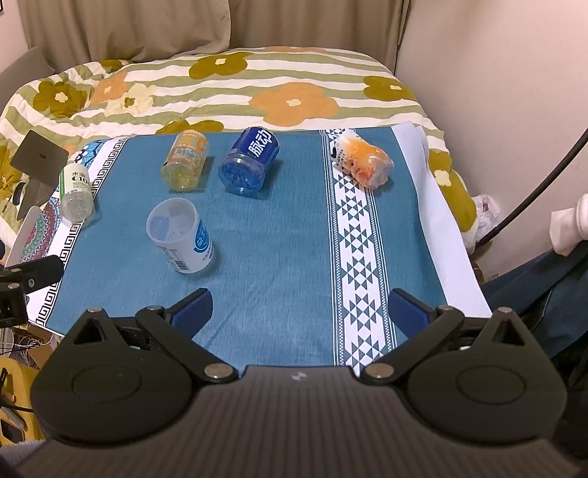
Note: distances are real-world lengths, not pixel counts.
The distance of the spot at (x=393, y=33) from the spot at (x=229, y=290) is about 142.1 centimetres.
The distance of the spot at (x=254, y=173) from the spot at (x=397, y=229) is about 20.4 centimetres.
The distance of the spot at (x=474, y=31) from the spot at (x=283, y=100) is about 72.4 centimetres.
The picture puts the spot at (x=393, y=33) at a depth of 105.7 centimetres.
The distance from the camera to the spot at (x=474, y=31) is 57.8 centimetres.
